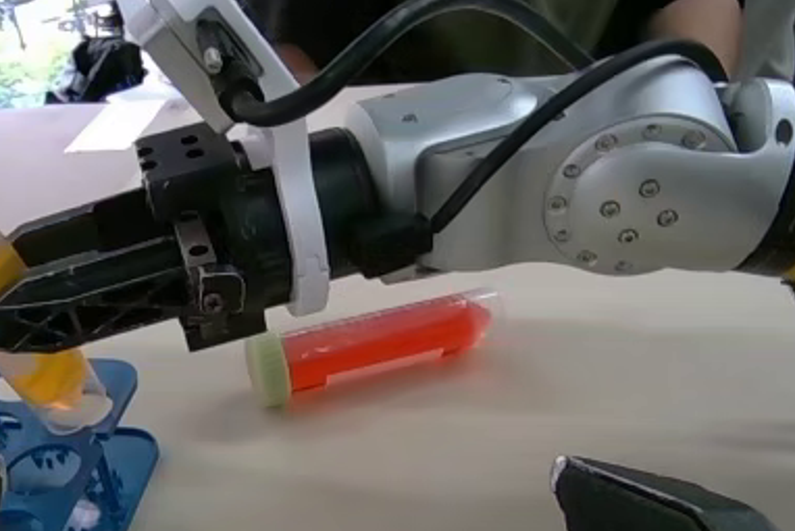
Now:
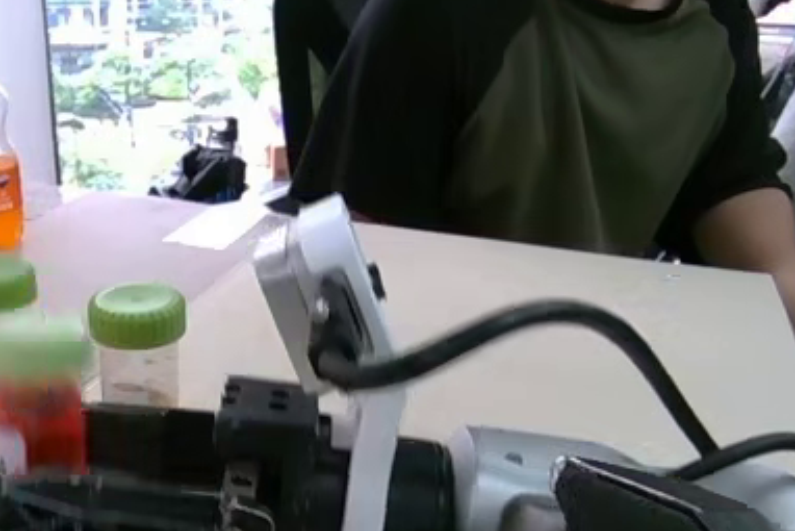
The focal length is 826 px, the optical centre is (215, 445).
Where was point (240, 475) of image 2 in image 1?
moved
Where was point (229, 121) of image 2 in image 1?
[112, 3]
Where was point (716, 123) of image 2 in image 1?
out of view
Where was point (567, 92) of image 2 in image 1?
out of view
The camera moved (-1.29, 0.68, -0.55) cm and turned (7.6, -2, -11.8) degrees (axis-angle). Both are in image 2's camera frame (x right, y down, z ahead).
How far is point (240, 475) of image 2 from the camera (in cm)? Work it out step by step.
Same point in image 1: it moved, so can't triangulate
Depth: about 21.4 cm
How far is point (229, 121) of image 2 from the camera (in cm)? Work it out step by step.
Same point in image 1: (112, 3)
Lens distortion: small
Without the rotation = (112, 3) rotated by (-7.6, 2, 11.8) degrees = (222, 127)
Shift in x = 222 - 229 = -7 px, too small to triangulate
Depth: about 129.3 cm
